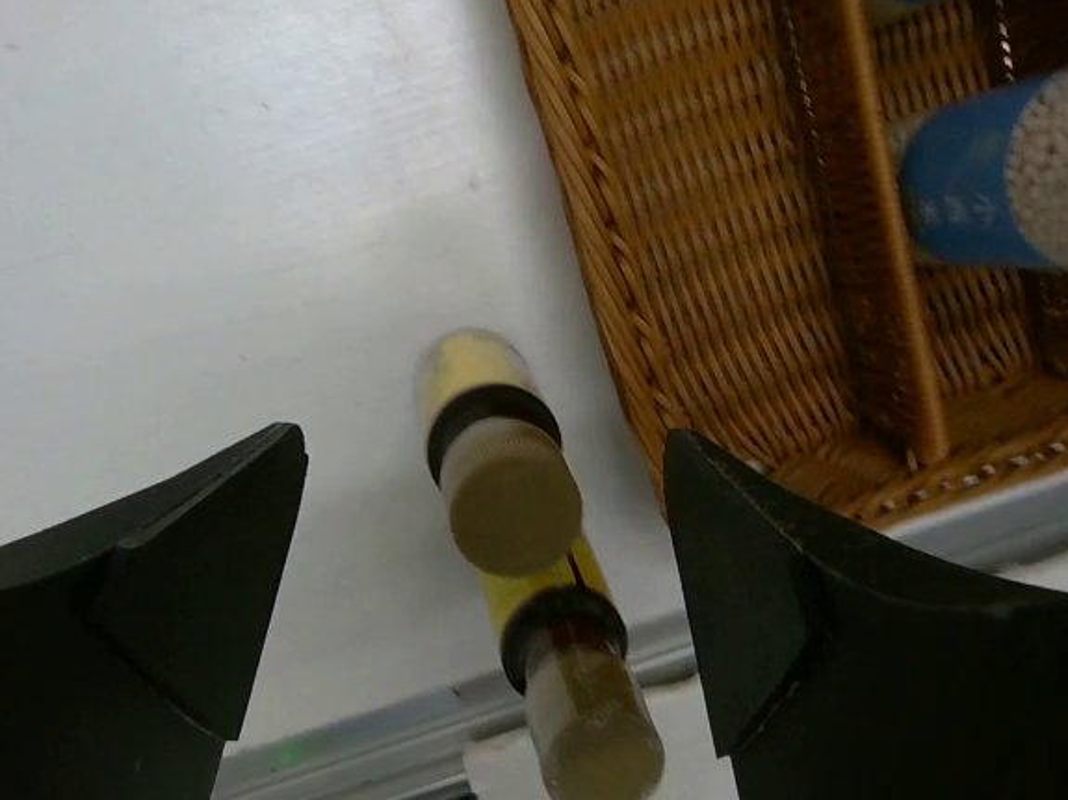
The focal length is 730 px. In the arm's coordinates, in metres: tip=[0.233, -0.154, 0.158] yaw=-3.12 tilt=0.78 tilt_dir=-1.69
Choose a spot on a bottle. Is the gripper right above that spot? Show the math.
Bottle: pixel (554, 619)
Spot straight below the gripper: (467, 412)
Offset right in the picture ≈ 0.023 m
Offset up in the picture ≈ -0.056 m
Picture right, in the arm's axes = (cos(yaw), sin(yaw)) = (cos(-3.12), sin(-3.12)) = (-1.000, -0.022)
Picture up, in the arm's axes = (-sin(yaw), cos(yaw)) = (0.022, -1.000)
Move = offset right · picture right + offset up · picture up = 0.023 · (-1.000, -0.022) + (-0.056) · (0.022, -1.000) = (-0.024, 0.055) m
Target = tip + move = (0.233, -0.154) + (-0.024, 0.055) = (0.209, -0.099) m
Distance to move = √((-0.024)² + 0.055²) = 0.060 m
Lined up (within 0.02 m)? 0.060 ≥ 0.02, so no
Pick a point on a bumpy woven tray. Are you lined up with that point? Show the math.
Bumpy woven tray: pixel (716, 86)
Spot straight below the gripper: (467, 412)
Offset right in the picture ≈ 0.104 m
Offset up in the picture ≈ 0.108 m
Picture right, in the arm's axes = (cos(yaw), sin(yaw)) = (cos(-3.12), sin(-3.12)) = (-1.000, -0.022)
Picture up, in the arm's axes = (-sin(yaw), cos(yaw)) = (0.022, -1.000)
Move = offset right · picture right + offset up · picture up = 0.104 · (-1.000, -0.022) + 0.108 · (0.022, -1.000) = (-0.102, -0.110) m
Target = tip + move = (0.233, -0.154) + (-0.102, -0.110) = (0.131, -0.264) m
Distance to move = √((-0.102)² + (-0.110)²) = 0.150 m
Lined up (within 0.02 m)? 0.150 ≥ 0.02, so no
